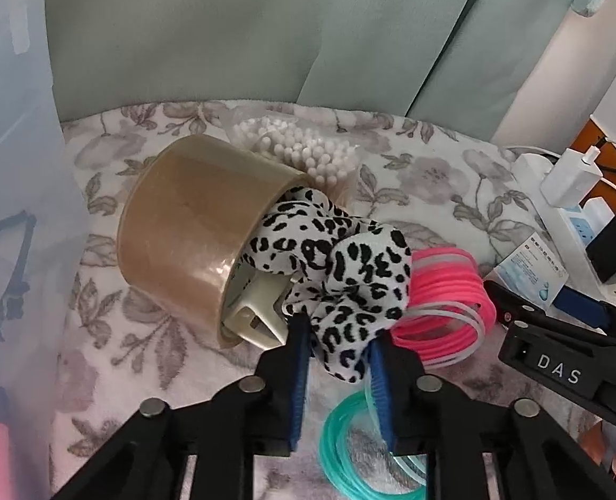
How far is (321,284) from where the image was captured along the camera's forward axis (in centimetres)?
11.2

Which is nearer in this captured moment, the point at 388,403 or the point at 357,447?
the point at 388,403

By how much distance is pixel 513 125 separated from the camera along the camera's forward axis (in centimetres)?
30.0

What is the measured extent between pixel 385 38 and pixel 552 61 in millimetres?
202

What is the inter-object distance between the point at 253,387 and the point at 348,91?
9.71 inches

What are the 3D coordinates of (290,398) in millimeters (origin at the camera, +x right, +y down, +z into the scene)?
(-5, 38, 77)

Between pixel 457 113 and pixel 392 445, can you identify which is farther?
pixel 457 113

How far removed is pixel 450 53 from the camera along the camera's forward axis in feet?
0.707

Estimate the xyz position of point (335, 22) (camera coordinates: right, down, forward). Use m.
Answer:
(0.017, -0.162, 0.191)

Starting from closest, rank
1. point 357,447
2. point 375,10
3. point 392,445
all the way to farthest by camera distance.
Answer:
point 392,445
point 357,447
point 375,10

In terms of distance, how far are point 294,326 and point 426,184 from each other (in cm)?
18.8

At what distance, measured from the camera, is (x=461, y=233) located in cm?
21.8

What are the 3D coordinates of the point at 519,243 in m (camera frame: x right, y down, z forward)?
(0.169, -0.003, 0.222)

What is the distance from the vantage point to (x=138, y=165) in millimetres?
218

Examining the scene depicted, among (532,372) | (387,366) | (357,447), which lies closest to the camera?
(387,366)

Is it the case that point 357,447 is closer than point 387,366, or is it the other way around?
point 387,366

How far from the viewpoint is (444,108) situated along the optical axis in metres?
0.273

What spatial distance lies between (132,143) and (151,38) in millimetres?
87

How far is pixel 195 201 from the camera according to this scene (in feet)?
0.349

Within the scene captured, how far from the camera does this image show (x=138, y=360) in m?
0.143

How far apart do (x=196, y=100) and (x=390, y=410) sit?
0.903 ft

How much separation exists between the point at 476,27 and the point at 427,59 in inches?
2.05

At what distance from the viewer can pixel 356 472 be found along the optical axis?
0.372 feet
